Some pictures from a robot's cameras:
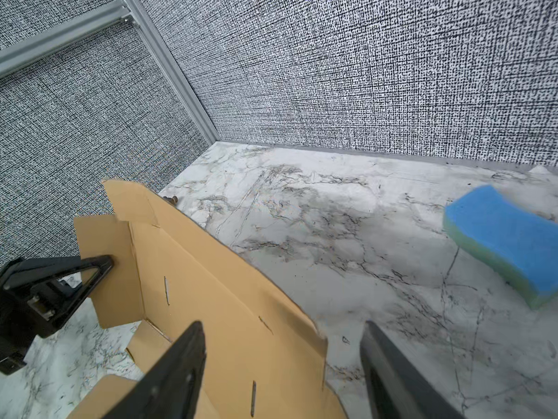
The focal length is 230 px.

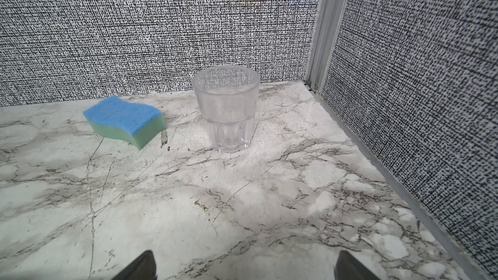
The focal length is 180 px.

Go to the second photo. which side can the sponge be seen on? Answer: left
